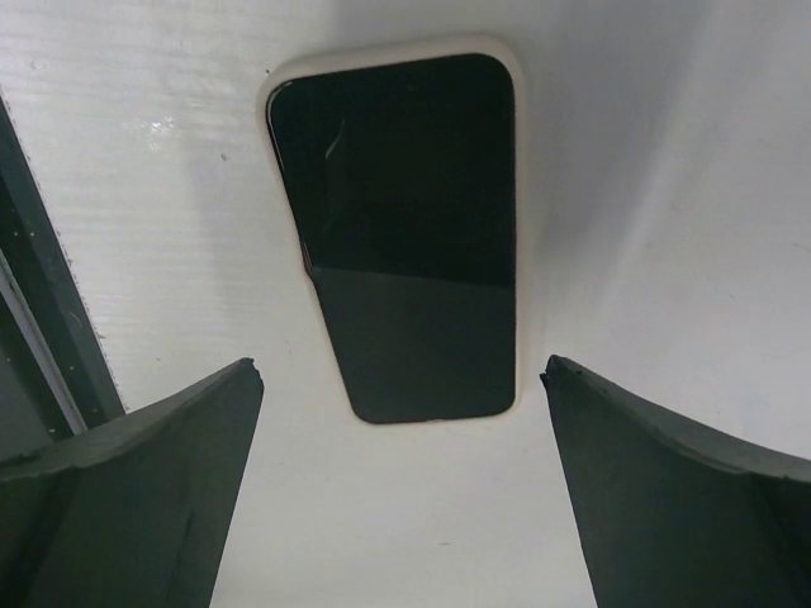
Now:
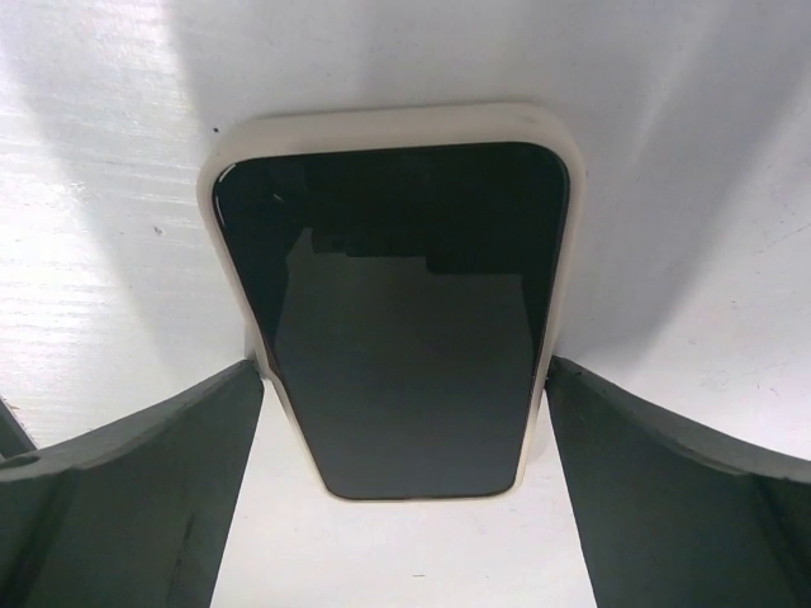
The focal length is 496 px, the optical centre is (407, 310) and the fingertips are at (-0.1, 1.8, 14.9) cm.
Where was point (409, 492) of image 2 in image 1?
[426, 414]
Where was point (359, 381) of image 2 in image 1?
[375, 277]
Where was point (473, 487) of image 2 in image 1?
[480, 406]
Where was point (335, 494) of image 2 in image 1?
[361, 418]
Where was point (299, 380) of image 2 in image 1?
[329, 284]
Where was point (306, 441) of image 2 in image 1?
[334, 354]
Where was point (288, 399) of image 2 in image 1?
[319, 304]
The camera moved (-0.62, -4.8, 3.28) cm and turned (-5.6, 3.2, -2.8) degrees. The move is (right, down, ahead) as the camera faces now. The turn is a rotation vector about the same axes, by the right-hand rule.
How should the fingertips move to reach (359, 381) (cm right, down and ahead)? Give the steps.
In image 1: (375, 277)
Lens distortion: small
With the camera's turn undone = (375, 277) rotated by (5.6, -3.2, 2.8) degrees = (349, 225)
Shift in y = 225 − 381 = -156 px
Pixels from centre = 225 − 310 = -85 px
Depth = (focal length × move down − pixels from centre × move ahead) ÷ shift = (496 × (-4.8) − (-85) × 3.28) ÷ (-156) = (-2380.8 − (-278.8)) ÷ (-156) = -2102 ÷ (-156) = 13.5 cm
Right of the camera = (x − centre x) × depth ÷ focal length = (359 − 407) × 13.5 ÷ 496 = -1.3 cm
Down from the camera = (y − centre y) × depth ÷ focal length = (381 − 310) × 13.5 ÷ 496 = 1.9 cm
Offset = (right, down, depth) − fingertips = (-1.3, 1.9, 13.5) − (-0.1, 1.8, 14.9) = (-1.2, 0.1, -1.4) cm
If I closed now, would that point be between the fingertips? maybe
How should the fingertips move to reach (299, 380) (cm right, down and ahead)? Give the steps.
In image 1: (329, 284)
Lens distortion: small
With the camera's turn undone = (329, 284) rotated by (5.6, -3.2, 2.8) degrees = (302, 230)
Shift in y = 230 − 380 = -150 px
Pixels from centre = 230 − 310 = -80 px
Depth = (focal length × move down − pixels from centre × move ahead) ÷ shift = (496 × (-4.8) − (-80) × 3.28) ÷ (-150) = (-2380.8 − (-262.4)) ÷ (-150) = -2118.4 ÷ (-150) = 14.1 cm
Right of the camera = (x − centre x) × depth ÷ focal length = (299 − 407) × 14.1 ÷ 496 = -3.1 cm
Down from the camera = (y − centre y) × depth ÷ focal length = (380 − 310) × 14.1 ÷ 496 = 2.0 cm
Offset = (right, down, depth) − fingertips = (-3.1, 2.0, 14.1) − (-0.1, 1.8, 14.9) = (-3.0, 0.2, -0.8) cm
If I closed now, would that point be between the fingertips? maybe
